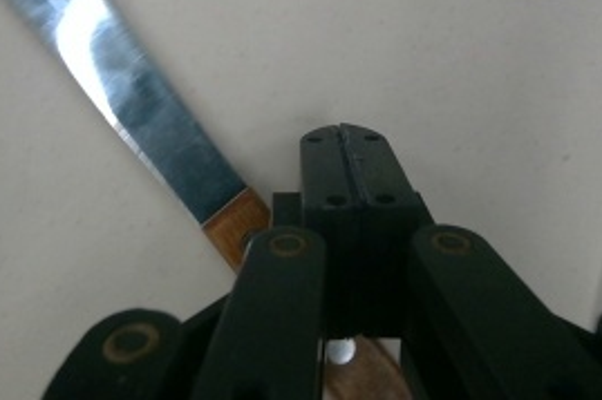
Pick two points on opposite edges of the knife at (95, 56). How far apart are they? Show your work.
True size ≈ 1.6 cm
Opposite edges: (72, 75), (128, 31)
Size in pixels = √((128 − 72)² + (75 − 31)²) = 71 px
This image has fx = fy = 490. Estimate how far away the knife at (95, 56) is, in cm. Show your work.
Depth = focal length × true size / size in pixels = 490 × 1.6 / 71 = 11.0 cm
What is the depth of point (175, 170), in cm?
10.9
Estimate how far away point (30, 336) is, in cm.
10.0
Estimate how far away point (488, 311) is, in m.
0.057
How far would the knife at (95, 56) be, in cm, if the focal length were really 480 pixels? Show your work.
Depth = focal length × true size / size in pixels = 480 × 1.6 / 71 = 10.8 cm
